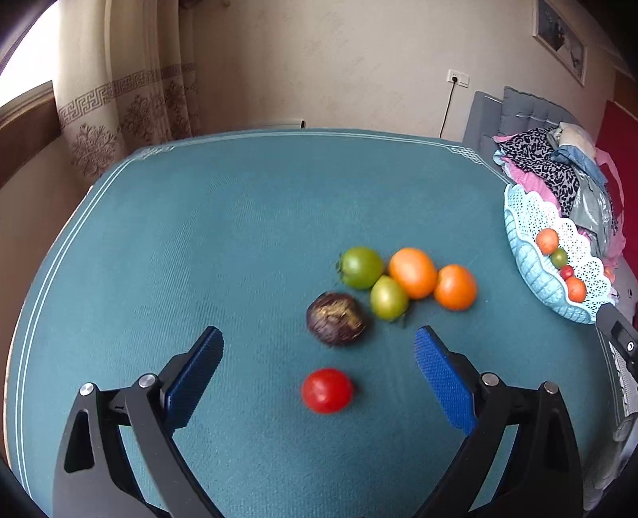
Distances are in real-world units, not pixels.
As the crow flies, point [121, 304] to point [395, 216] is 0.293 metres.
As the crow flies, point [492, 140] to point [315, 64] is 1.181 metres.
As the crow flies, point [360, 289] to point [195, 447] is 0.165 metres.
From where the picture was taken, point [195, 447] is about 0.106 metres away.
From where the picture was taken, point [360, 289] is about 0.186 metres away.
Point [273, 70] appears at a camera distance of 1.004 metres.
